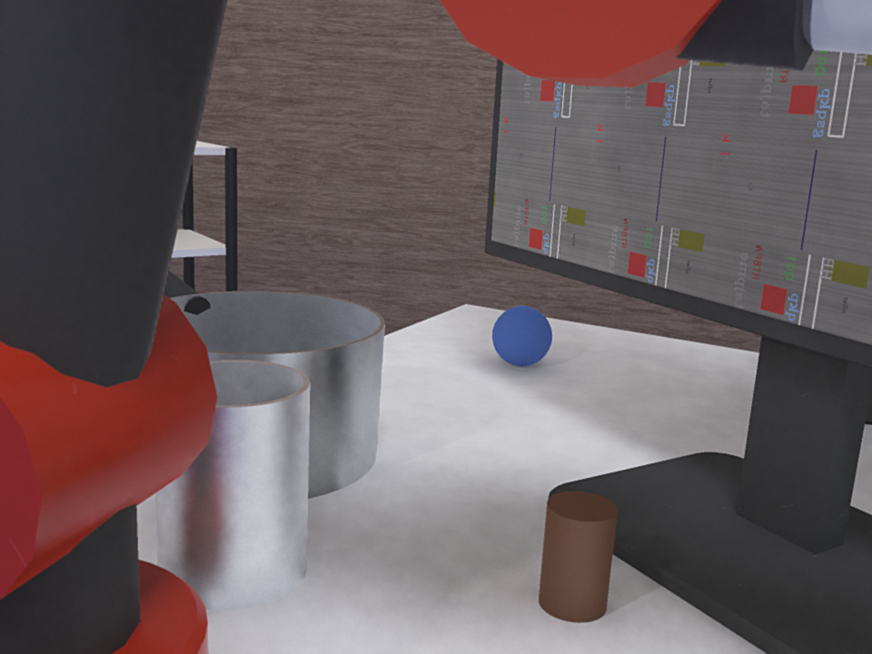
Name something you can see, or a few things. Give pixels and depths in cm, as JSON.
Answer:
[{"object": "mug", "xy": [243, 491], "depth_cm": 42.1}]

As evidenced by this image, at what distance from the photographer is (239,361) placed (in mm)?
478

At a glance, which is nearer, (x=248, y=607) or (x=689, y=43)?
(x=689, y=43)

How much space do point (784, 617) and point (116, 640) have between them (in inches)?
11.93

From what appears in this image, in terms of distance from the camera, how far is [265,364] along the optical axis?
0.477 meters

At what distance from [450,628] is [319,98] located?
2.608m

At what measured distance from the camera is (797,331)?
486mm

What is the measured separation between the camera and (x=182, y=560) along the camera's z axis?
0.432 meters

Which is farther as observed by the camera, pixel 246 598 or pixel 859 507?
pixel 859 507

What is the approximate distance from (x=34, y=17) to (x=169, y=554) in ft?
0.880

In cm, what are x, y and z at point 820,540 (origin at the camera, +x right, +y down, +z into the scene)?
(21.1, 11.7, 49.8)

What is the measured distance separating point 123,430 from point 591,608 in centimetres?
24.5

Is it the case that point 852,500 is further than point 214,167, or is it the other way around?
point 214,167

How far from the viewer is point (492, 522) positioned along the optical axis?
53.9 centimetres

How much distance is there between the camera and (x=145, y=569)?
15.75 inches

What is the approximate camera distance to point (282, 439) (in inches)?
16.79

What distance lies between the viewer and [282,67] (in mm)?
2861

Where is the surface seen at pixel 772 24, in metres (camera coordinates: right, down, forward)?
(0.095, -0.086, 0.256)
